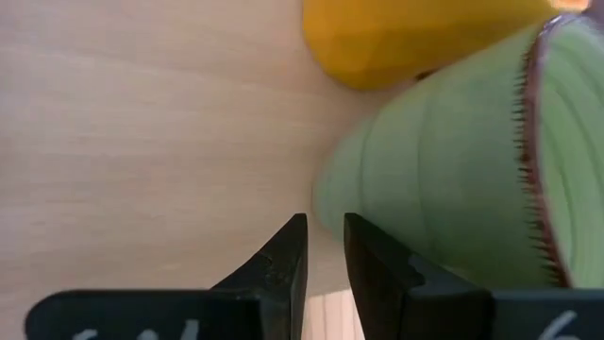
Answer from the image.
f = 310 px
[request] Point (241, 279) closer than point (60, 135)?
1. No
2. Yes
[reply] 2. Yes
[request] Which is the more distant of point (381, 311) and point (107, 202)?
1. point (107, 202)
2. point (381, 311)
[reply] 1. point (107, 202)
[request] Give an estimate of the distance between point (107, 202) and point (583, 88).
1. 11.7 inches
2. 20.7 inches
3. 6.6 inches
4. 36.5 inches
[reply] 3. 6.6 inches
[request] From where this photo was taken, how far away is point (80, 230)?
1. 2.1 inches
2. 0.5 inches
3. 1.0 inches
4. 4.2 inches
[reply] 4. 4.2 inches
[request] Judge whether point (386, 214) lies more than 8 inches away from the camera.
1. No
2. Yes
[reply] 1. No
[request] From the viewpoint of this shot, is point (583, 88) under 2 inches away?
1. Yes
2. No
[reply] 2. No
